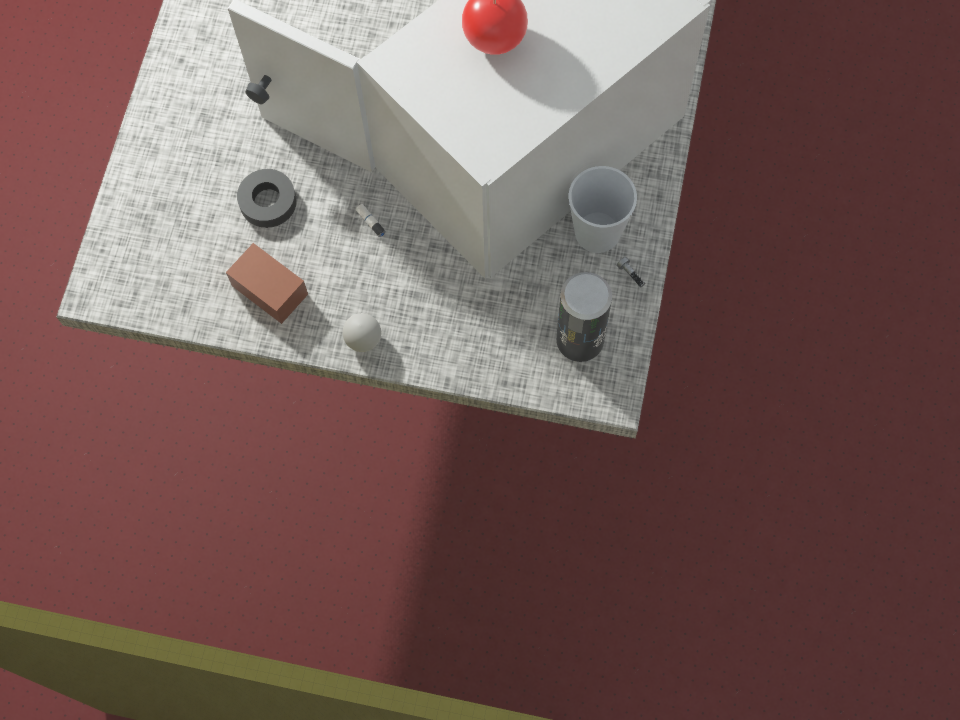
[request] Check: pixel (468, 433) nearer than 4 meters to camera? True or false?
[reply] true
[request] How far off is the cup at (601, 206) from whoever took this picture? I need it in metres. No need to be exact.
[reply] Approximately 1.6 meters.
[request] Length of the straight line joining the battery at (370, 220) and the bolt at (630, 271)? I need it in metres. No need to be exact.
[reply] Around 0.3 meters, point to point.
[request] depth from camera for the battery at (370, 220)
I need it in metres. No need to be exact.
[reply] I'd estimate 1.6 meters.
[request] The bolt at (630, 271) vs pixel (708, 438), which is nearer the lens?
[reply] The closer one is the bolt at (630, 271).
